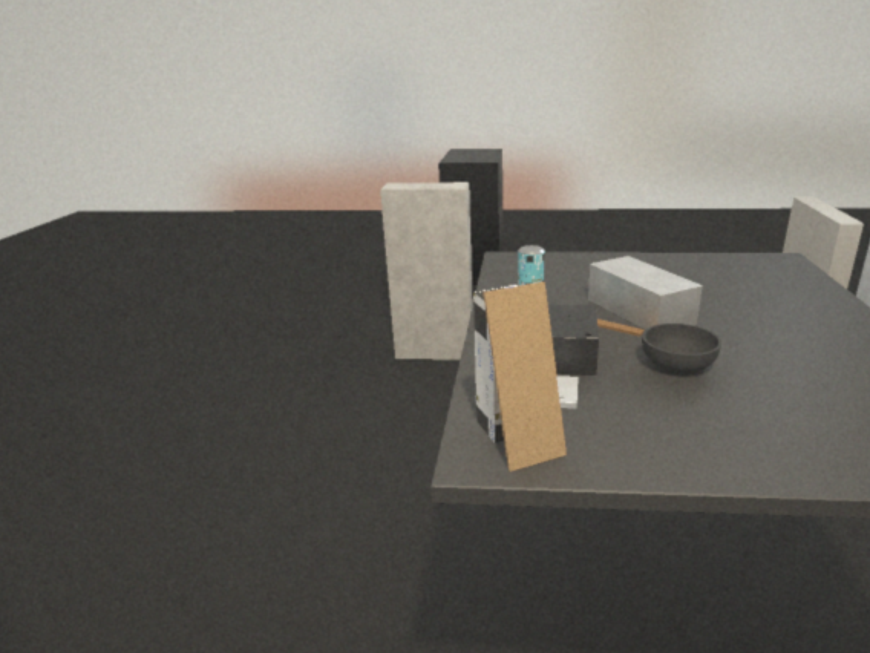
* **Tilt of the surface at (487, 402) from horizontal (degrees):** 90 degrees
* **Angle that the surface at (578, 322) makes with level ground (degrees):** 0 degrees
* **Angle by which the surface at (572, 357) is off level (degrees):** 90 degrees
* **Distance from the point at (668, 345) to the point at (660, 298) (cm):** 9.7 cm
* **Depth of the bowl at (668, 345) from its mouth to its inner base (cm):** 4.7 cm
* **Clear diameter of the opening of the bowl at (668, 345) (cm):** 12.1 cm
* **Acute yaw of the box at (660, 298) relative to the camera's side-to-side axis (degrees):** 66 degrees
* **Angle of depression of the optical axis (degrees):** 24 degrees
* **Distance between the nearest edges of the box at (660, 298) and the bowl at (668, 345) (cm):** 5.7 cm
